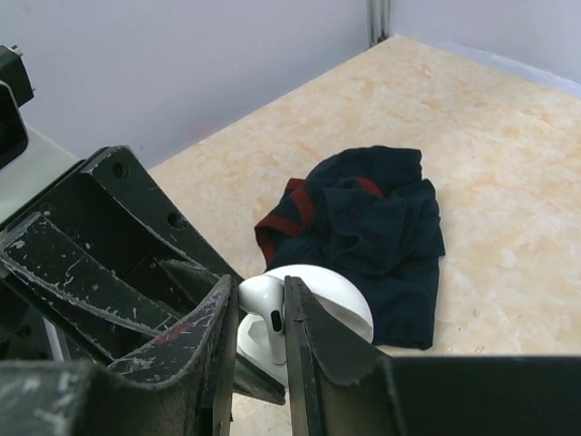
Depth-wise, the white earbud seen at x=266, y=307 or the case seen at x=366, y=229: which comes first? The white earbud
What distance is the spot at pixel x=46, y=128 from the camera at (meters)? 0.603 m
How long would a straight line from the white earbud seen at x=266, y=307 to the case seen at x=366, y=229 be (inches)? 11.6 in
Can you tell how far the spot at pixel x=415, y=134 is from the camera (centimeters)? 59.8 cm
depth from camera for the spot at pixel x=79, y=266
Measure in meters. 0.158 m
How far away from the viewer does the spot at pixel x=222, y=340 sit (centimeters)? 9.7 cm
